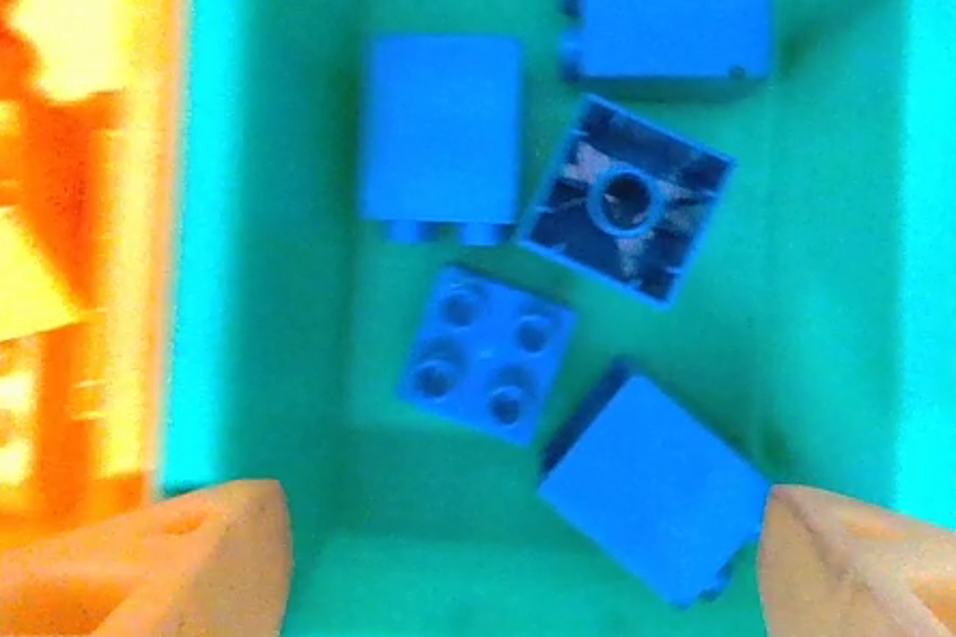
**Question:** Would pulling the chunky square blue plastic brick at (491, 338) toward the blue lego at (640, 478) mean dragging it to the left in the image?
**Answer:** no

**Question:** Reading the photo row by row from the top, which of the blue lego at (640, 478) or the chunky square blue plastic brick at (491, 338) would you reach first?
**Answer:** the chunky square blue plastic brick

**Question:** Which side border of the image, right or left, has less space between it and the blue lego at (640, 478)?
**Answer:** right

